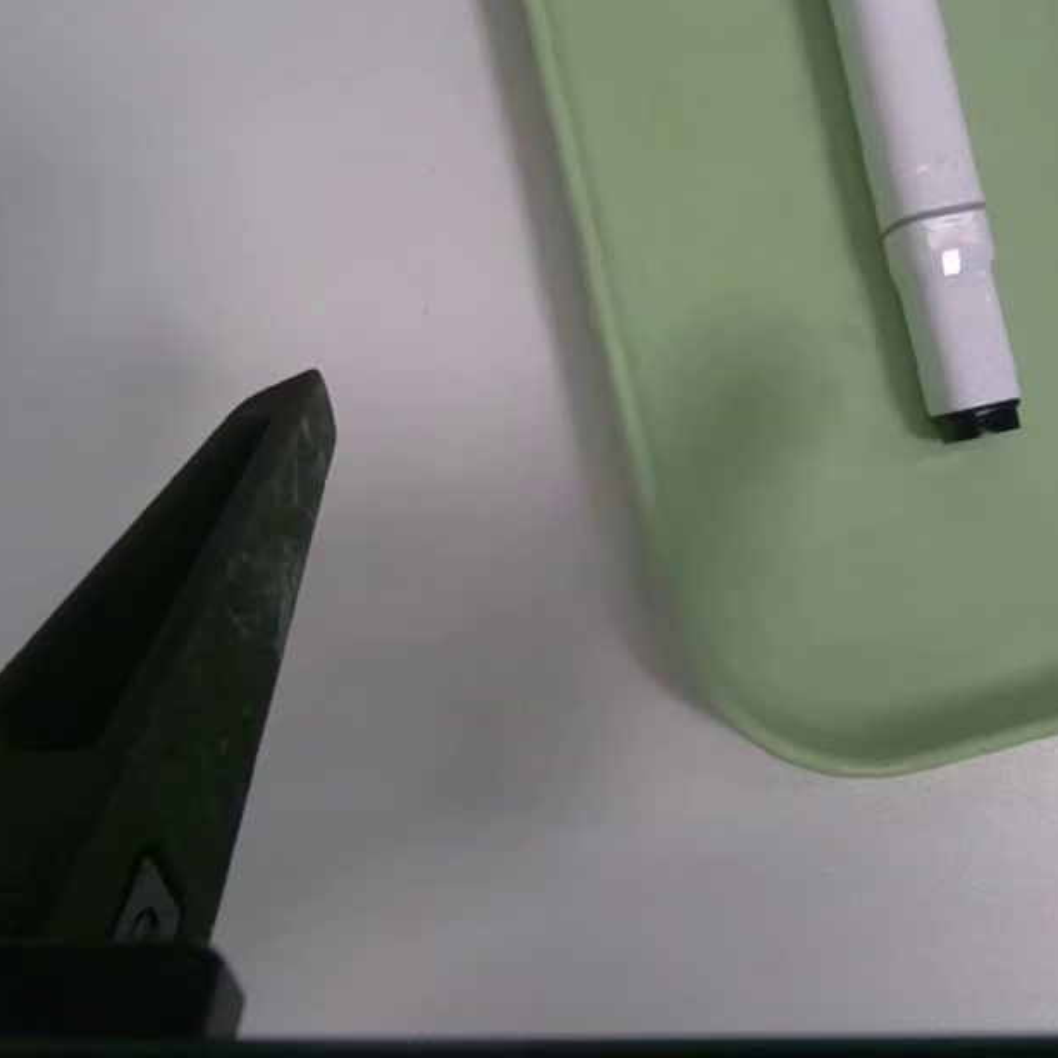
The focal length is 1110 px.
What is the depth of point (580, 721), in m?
0.18
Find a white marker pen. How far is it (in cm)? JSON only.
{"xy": [895, 112], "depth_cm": 17.6}
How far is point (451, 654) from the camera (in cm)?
18.2
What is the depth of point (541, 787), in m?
0.18
